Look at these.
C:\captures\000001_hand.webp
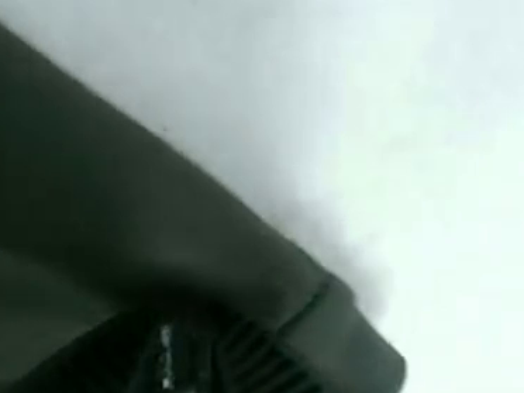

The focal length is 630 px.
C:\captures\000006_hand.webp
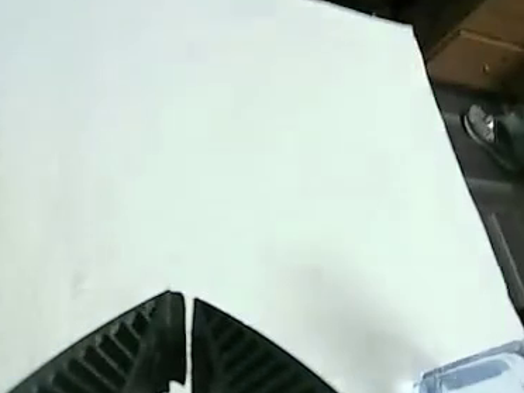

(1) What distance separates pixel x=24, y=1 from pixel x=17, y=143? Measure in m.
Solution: 0.119
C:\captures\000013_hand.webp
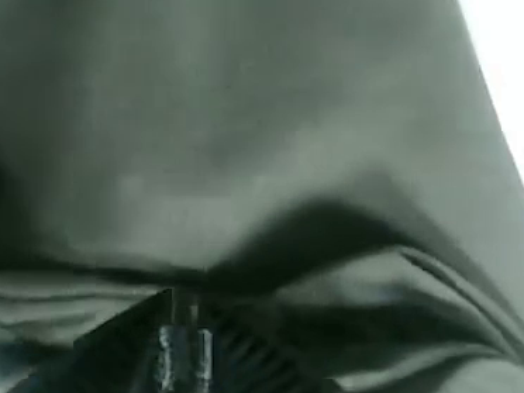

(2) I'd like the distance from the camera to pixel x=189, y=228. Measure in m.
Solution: 0.142
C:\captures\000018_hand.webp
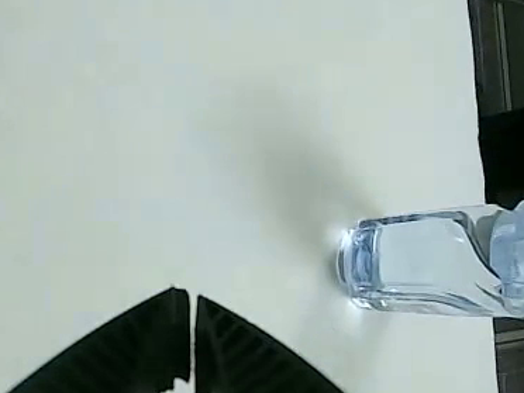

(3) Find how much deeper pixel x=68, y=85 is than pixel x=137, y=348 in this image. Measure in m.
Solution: 0.217
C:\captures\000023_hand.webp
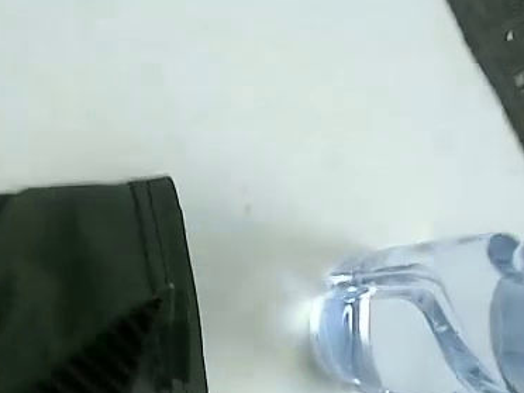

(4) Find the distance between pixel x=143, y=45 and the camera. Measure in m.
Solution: 0.278
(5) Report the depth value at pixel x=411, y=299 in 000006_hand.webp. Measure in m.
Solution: 0.478
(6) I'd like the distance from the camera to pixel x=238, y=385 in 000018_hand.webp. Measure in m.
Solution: 0.103
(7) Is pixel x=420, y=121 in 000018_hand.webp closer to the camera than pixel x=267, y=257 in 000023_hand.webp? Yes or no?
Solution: No.
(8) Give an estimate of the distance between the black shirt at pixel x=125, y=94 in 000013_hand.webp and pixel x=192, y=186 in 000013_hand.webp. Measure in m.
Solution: 0.024
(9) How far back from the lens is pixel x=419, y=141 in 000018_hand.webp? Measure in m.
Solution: 0.463
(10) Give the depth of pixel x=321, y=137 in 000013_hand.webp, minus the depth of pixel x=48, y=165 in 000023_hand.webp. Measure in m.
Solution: -0.117
